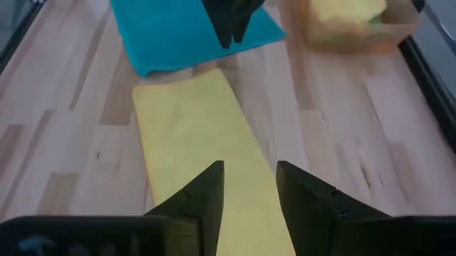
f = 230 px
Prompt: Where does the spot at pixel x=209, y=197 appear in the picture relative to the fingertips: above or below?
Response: Below

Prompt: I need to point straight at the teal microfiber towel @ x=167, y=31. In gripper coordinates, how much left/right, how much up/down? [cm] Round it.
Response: Left: 13 centimetres, up: 8 centimetres

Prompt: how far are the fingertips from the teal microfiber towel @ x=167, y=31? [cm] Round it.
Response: 42 centimetres

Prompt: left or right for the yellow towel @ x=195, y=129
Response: Left

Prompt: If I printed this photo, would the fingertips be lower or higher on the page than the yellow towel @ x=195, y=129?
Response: Lower

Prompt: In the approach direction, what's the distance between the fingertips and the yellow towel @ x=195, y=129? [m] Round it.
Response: 0.23 metres

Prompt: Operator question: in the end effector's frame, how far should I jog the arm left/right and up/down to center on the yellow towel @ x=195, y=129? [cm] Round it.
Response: Left: 6 centimetres, down: 7 centimetres

